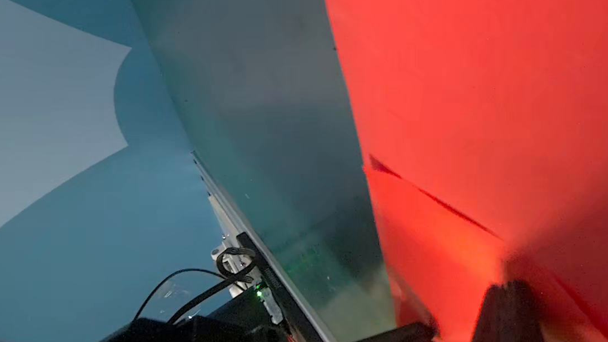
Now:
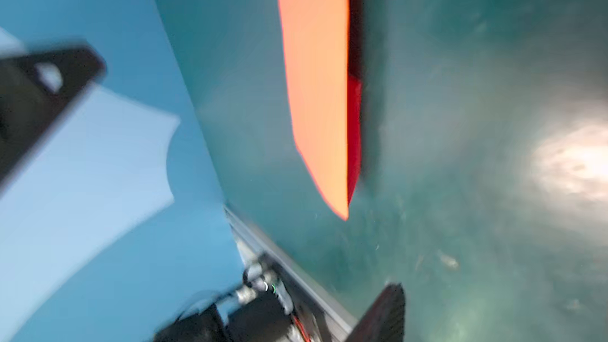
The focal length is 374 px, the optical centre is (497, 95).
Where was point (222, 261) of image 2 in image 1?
[192, 213]
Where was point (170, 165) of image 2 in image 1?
[121, 104]
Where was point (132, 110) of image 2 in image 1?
[62, 33]
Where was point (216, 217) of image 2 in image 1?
[183, 165]
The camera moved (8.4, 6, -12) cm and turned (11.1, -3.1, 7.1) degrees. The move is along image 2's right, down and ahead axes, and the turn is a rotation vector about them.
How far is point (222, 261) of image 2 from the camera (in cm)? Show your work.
In image 1: (192, 213)
Lens distortion: small, but non-square pixels can throw off triangulation
Estimated depth: about 69.4 cm
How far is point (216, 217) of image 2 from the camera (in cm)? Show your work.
In image 1: (183, 165)
Lens distortion: small, but non-square pixels can throw off triangulation
Estimated depth: about 68.0 cm
